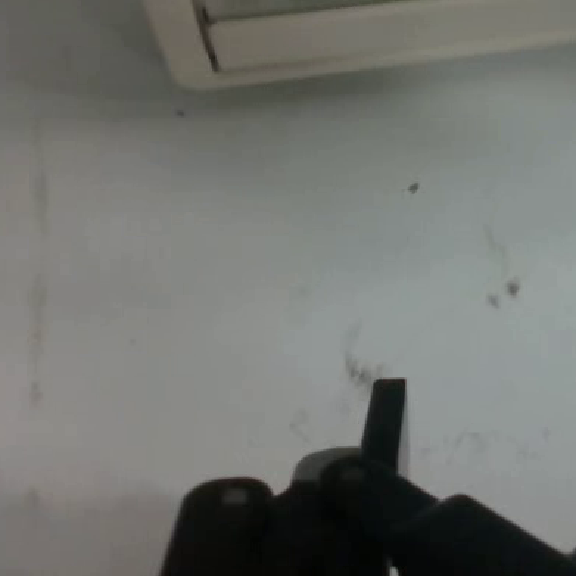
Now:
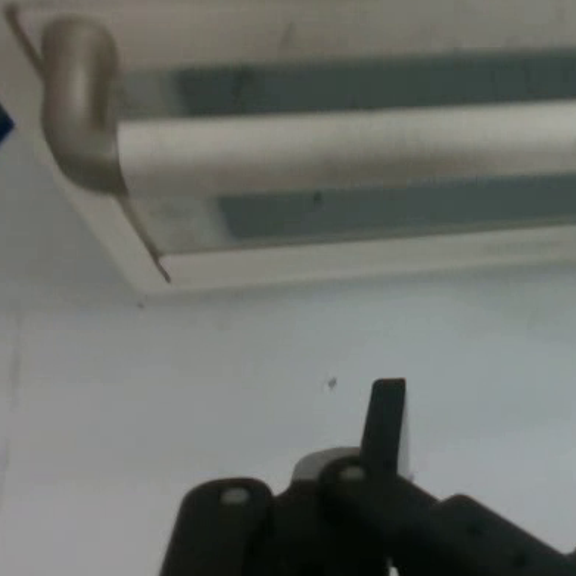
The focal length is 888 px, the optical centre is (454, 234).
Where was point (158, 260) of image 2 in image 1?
[207, 31]
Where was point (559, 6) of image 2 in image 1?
out of view
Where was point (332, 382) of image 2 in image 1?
[413, 187]
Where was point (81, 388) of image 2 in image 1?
[123, 209]
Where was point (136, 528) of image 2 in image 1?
[208, 361]
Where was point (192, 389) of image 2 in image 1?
[254, 204]
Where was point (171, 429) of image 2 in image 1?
[235, 250]
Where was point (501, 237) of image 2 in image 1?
out of view
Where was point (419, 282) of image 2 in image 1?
[501, 71]
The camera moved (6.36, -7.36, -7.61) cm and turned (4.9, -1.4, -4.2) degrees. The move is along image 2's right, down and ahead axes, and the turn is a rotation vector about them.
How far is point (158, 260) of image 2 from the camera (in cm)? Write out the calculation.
Same point in image 1: (207, 31)
Lens distortion: small
Corrected for the turn = (207, 31) rotated by (-4.9, 1.4, 4.2) degrees = (246, 94)
Parallax in y = 94 - 260 = -166 px
Pixels from centre = 94 - 234 = -140 px
Depth = (focal length * move down - pixels from centre * move ahead) / parallax = (888 * (-7.36) - (-140) * (-7.61)) / (-166) = (-6535.68 - 1065.4) / (-166) = -7601.08 / (-166) = 45.8 cm
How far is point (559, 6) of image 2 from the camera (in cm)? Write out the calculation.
Same point in image 1: out of view, so can't triangulate
Estimated depth: about 28.5 cm
